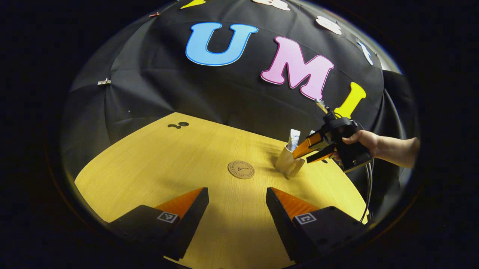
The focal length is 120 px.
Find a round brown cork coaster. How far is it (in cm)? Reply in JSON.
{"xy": [241, 169], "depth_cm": 34.9}
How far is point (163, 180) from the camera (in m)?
0.220
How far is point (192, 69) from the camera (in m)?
0.436
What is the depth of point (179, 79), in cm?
46.1
